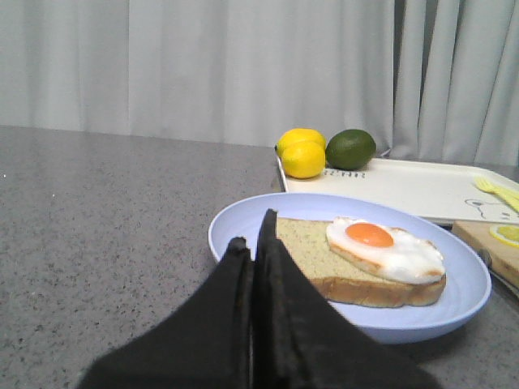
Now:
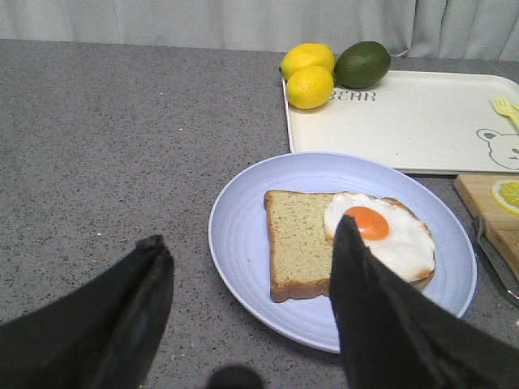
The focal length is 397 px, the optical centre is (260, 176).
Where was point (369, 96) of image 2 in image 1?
[359, 175]
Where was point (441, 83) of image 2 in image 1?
[424, 171]
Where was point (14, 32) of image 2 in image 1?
[29, 121]
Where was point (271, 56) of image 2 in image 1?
[266, 149]
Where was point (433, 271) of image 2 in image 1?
[445, 275]
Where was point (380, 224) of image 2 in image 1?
[384, 236]
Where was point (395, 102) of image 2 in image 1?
[384, 179]
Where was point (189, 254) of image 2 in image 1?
[184, 269]
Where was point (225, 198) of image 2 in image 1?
[224, 219]
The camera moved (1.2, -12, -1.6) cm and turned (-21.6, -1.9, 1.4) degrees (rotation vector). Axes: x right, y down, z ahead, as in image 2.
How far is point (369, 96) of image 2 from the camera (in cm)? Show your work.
In image 1: (359, 175)
Lens distortion: small
Without the rotation = (359, 175) rotated by (21.6, 1.9, -1.4) degrees = (380, 14)
Shift in y = 14 - 96 = -82 px
Pixels from centre = 14 - 176 = -162 px
Depth = (focal length * move down - pixels from centre * move ahead) / shift = (397 * (-12) - (-162) * (-1.6)) / (-82) = (-4764 - 259.2) / (-82) = -5023.2 / (-82) = 61.3 cm
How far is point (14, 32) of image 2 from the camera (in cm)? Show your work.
In image 1: (29, 121)
Lens distortion: small
Without the rotation = (29, 121) rotated by (21.6, 1.9, -1.4) degrees = (14, -39)
Shift in y = -39 - 32 = -71 px
Pixels from centre = -39 - 176 = -215 px
Depth = (focal length * move down - pixels from centre * move ahead) / shift = (397 * (-12) - (-215) * (-1.6)) / (-71) = (-4764 - 344) / (-71) = -5108 / (-71) = 71.9 cm
